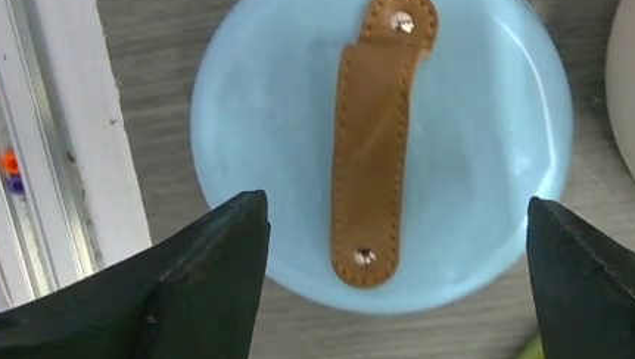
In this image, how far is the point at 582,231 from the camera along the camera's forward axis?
11.4 cm

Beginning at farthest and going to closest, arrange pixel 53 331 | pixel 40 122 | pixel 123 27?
pixel 40 122, pixel 123 27, pixel 53 331

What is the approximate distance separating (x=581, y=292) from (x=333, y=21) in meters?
0.09

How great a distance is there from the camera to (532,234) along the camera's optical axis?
13.8 centimetres

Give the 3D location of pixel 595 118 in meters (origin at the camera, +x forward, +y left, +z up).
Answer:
(0.183, -0.084, 0.018)

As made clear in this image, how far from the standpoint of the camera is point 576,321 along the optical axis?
0.10m

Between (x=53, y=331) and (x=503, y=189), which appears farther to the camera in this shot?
(x=503, y=189)

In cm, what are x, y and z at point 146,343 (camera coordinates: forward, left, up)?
(8.8, 2.2, -2.1)

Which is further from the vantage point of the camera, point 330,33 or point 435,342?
point 435,342

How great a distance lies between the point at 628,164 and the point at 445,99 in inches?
2.28

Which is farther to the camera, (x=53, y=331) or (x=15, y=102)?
(x=15, y=102)

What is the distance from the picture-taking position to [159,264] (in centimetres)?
10.6

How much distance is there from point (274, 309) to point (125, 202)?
0.06 metres

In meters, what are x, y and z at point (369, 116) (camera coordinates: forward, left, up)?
(0.153, -0.013, 0.015)

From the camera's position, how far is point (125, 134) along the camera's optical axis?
20.4cm

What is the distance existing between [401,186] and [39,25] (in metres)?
0.13

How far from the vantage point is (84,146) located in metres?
0.22

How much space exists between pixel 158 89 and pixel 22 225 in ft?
0.32

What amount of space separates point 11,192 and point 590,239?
0.22 m

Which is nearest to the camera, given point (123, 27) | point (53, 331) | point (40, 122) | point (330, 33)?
point (53, 331)

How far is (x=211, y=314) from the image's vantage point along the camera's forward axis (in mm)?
114

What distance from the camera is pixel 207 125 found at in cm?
17.4

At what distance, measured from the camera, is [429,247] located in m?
0.18
